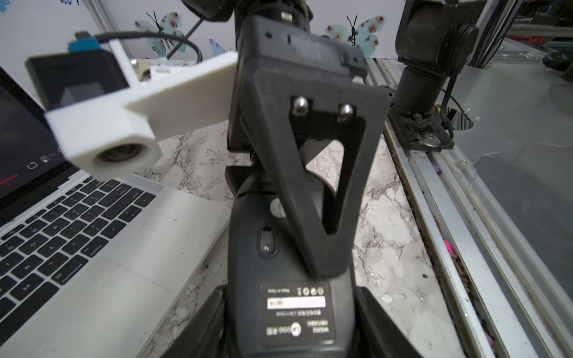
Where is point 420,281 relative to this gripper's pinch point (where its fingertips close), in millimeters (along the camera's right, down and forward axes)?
(114, 30, 79)

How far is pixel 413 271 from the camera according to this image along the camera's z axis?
0.591ft

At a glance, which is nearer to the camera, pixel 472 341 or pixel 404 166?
pixel 472 341

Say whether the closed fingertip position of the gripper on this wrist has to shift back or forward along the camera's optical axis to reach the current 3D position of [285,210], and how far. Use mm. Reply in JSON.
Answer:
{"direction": "back", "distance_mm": 24}

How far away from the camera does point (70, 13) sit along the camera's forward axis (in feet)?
1.607

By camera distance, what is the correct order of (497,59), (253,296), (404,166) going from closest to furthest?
1. (253,296)
2. (404,166)
3. (497,59)

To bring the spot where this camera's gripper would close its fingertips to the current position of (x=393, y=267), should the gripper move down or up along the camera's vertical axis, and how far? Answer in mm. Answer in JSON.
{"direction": "down", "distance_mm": 22}

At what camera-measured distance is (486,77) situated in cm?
48.0

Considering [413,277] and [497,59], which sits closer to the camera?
[413,277]

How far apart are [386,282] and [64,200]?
0.339 m

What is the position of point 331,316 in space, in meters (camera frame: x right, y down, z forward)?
(0.015, 0.043, 0.070)

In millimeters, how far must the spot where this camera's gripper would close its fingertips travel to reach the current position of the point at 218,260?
110

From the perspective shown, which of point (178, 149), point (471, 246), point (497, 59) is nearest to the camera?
point (471, 246)

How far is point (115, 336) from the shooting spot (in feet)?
0.465

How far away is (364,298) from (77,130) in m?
0.123

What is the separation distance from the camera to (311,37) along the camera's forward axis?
78 mm

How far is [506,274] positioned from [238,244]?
9.48 inches

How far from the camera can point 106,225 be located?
200 millimetres

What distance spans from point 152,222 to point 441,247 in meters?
0.285

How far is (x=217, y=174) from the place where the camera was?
25.9 cm

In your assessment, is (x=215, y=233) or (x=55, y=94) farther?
(x=215, y=233)

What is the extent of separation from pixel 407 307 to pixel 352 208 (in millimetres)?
133

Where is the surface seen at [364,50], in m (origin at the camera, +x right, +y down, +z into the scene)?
(0.211, -0.345, 0.561)

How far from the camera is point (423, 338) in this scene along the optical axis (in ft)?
0.482

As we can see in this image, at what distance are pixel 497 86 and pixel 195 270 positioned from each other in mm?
666

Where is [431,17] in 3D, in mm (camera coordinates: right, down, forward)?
(182, -199, 258)

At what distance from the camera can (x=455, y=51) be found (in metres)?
0.250
